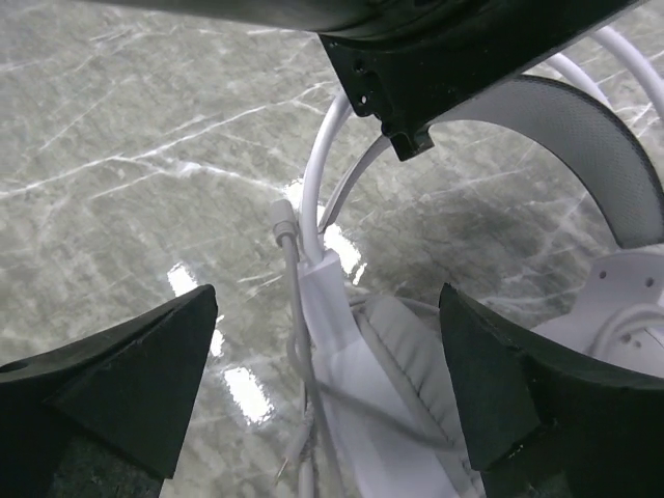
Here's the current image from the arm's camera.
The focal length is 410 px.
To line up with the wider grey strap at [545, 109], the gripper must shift right.
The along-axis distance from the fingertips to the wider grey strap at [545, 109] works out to 8.1 centimeters.
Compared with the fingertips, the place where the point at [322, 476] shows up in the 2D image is lower.
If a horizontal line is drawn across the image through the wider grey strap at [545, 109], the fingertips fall below it.
